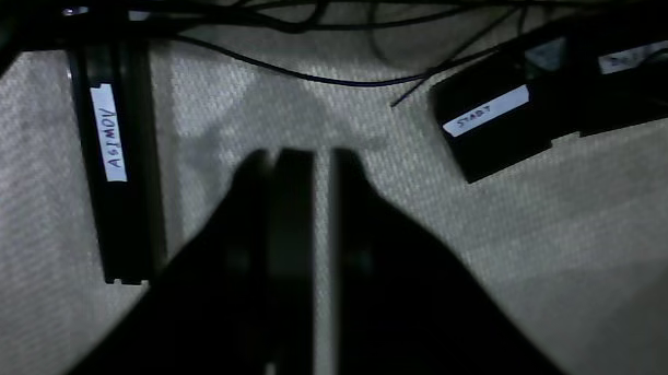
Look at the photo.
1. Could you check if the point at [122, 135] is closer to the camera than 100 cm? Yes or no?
Yes.
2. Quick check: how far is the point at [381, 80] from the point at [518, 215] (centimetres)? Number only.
21.9
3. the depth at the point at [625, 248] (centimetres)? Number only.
69.0
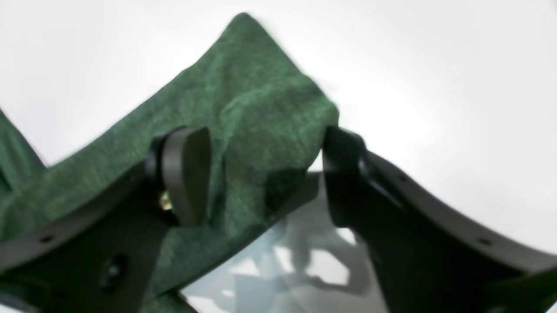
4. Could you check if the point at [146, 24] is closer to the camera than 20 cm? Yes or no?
Yes.
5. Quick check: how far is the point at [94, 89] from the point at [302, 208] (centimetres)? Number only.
16.0
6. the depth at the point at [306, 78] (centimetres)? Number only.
12.5
